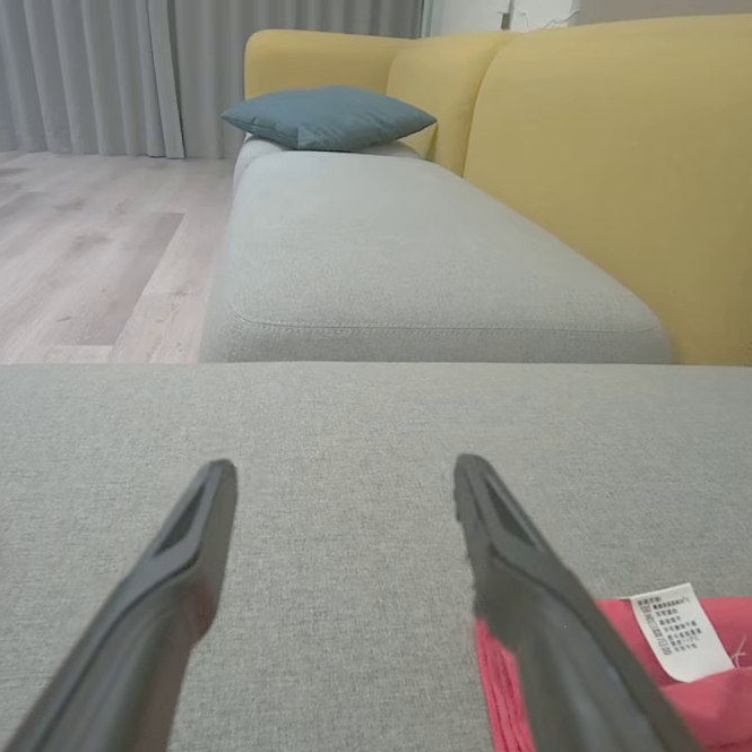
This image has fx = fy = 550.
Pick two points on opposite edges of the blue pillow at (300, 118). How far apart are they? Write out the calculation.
Actual size ≈ 65.0 cm
Opposite edges: (223, 118), (433, 118)
Size in pixels = 433 − 223 = 210 px
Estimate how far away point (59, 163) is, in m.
3.042
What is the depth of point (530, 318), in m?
0.628
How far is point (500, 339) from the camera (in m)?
0.617
